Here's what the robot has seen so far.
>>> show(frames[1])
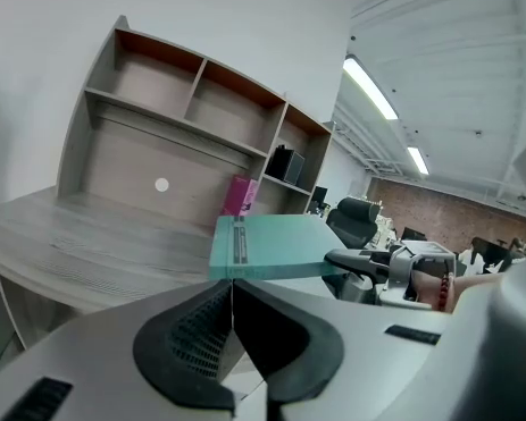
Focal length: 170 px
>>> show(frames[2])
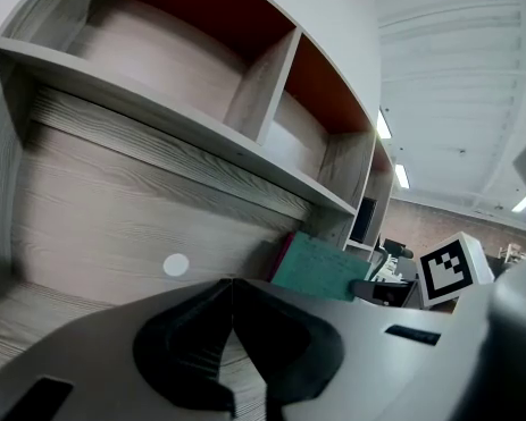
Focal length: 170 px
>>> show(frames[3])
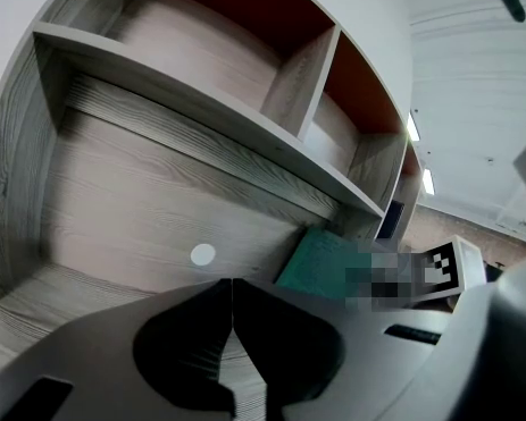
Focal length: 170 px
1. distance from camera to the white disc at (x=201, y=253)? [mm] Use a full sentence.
The range from the camera to the white disc at (x=201, y=253) is 312 millimetres.
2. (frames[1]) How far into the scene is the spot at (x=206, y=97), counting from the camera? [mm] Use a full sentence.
The estimated depth of the spot at (x=206, y=97) from the camera is 526 millimetres.
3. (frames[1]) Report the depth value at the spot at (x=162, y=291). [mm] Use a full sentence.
Relative to the camera, the spot at (x=162, y=291) sits at a depth of 263 millimetres.
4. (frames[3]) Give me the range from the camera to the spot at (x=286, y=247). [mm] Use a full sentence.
The camera sees the spot at (x=286, y=247) at a depth of 422 millimetres.
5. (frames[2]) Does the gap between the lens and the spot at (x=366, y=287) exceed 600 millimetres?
No
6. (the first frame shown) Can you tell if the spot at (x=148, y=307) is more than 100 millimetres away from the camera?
No
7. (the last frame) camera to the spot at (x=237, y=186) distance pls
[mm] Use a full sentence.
From the lens, the spot at (x=237, y=186) is about 302 millimetres away.
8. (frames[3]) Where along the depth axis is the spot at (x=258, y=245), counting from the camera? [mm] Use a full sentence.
The estimated depth of the spot at (x=258, y=245) from the camera is 375 millimetres.
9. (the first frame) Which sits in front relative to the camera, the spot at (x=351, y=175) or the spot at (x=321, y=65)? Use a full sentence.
Looking at the spot at (x=351, y=175) and the spot at (x=321, y=65), what sits nearer the lens is the spot at (x=321, y=65).
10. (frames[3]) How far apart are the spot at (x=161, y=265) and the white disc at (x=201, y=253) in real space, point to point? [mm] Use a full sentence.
The distance from the spot at (x=161, y=265) to the white disc at (x=201, y=253) is 79 millimetres.
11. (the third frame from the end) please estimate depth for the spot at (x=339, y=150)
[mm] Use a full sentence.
The depth at the spot at (x=339, y=150) is 4293 millimetres.
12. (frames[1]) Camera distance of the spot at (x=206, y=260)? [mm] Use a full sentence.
The distance between the lens and the spot at (x=206, y=260) is 427 millimetres.
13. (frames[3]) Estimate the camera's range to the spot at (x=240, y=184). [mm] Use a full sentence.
From the lens, the spot at (x=240, y=184) is about 304 millimetres away.
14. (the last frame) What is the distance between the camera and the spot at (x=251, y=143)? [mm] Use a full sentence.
Looking through the camera, the spot at (x=251, y=143) is about 239 millimetres away.
